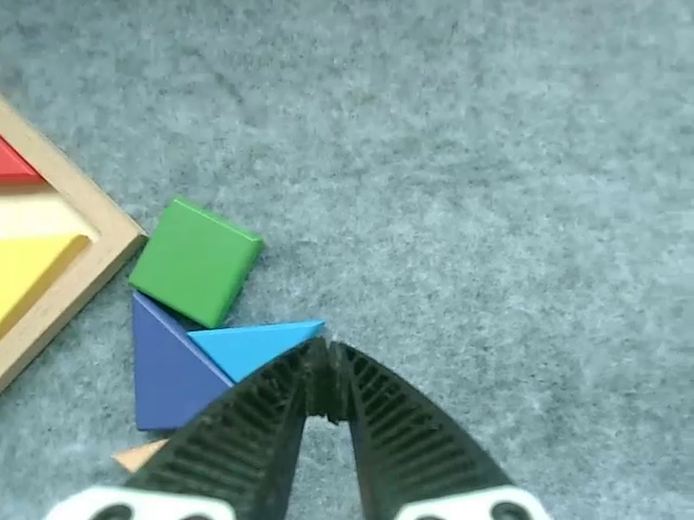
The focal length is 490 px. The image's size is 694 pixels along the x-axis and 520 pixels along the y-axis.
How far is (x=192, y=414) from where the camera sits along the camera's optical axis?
0.531ft

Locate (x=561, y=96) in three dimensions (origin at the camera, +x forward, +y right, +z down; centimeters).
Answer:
(18.0, 7.4, -6.0)

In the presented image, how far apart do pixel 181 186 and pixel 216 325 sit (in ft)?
0.178

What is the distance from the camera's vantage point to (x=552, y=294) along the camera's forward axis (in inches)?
6.64

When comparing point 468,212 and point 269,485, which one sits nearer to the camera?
point 269,485

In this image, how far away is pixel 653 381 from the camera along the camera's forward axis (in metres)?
0.165

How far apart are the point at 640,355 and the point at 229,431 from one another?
140 millimetres

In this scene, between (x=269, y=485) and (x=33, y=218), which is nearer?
(x=269, y=485)

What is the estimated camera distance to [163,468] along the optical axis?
0.080 metres

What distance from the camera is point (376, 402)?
0.103 meters

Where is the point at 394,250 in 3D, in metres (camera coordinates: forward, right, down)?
(0.174, 0.012, -0.003)

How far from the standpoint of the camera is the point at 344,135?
0.594 ft

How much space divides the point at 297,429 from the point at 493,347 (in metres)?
0.085

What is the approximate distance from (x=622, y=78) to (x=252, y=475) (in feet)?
0.597

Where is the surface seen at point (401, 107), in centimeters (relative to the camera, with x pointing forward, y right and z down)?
(18.2, 1.6, -5.7)

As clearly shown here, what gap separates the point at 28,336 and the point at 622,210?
0.691 feet

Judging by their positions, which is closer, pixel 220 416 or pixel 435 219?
pixel 220 416

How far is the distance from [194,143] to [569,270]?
14.3 centimetres

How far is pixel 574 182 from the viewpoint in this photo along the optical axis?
0.175m

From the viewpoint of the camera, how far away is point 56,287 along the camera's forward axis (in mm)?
172

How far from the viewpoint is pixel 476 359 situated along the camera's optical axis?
0.166 meters
